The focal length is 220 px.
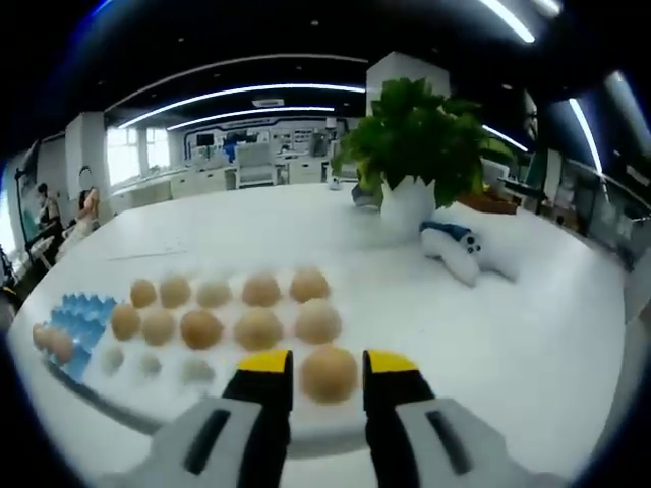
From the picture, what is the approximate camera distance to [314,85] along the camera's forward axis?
3.841 meters

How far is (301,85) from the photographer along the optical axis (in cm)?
377.3

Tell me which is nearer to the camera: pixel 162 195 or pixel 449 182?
pixel 449 182

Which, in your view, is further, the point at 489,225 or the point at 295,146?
the point at 295,146

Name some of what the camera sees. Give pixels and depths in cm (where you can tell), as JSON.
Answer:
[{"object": "white-and-blue soft toy", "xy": [463, 254], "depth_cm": 29.7}, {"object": "white tray", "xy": [153, 394]}, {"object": "blue egg tray", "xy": [81, 310]}, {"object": "potted plant", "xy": [412, 132], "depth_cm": 29.9}]

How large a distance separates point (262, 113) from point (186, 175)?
15.458ft

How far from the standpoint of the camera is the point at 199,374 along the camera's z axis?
0.404 feet

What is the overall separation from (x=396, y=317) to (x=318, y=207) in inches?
17.48

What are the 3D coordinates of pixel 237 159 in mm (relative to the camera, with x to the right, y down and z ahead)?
(-1040, -1065, 2131)

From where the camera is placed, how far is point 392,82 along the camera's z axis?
28.2 centimetres

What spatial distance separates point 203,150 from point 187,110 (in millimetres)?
1794

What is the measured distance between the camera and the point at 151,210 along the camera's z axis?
0.694m

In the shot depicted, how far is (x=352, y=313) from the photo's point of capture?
0.234m

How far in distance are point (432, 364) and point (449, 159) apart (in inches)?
12.90

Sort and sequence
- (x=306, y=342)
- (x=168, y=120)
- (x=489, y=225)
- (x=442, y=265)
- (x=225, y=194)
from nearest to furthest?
(x=306, y=342), (x=442, y=265), (x=489, y=225), (x=225, y=194), (x=168, y=120)

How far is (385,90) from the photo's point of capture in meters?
0.306

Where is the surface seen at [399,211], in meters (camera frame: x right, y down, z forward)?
(0.149, -0.084, 0.427)

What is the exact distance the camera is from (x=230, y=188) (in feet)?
7.719
